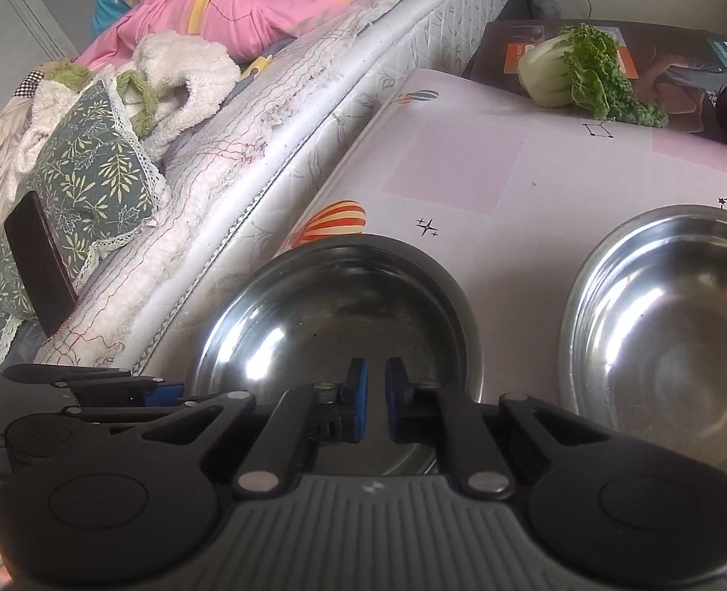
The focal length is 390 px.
Operator: How do pixel [210, 123] and the phone at [40, 265] compare, which is closer to the camera? Tell me briefly.
Robot: The phone at [40, 265] is closest.
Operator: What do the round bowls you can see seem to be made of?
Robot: They seem to be made of shiny metal, probably stainless steel.
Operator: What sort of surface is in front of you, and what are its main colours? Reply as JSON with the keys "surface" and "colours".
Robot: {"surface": "flat tabletop with a printed covering", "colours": ["white", "pink"]}
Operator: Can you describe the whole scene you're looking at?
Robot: Two shiny round bowls sit on a pale, patterned surface, with a leafy green vegetable near the back. To the left is what looks like a bed with a leafy-patterned cushion, bunched fabrics and a dark phone-like device. My dark gripper is in the foreground, with its jaws over the nearer bowl.
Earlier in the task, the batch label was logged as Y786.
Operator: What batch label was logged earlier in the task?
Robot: The batch label logged earlier was Y786.
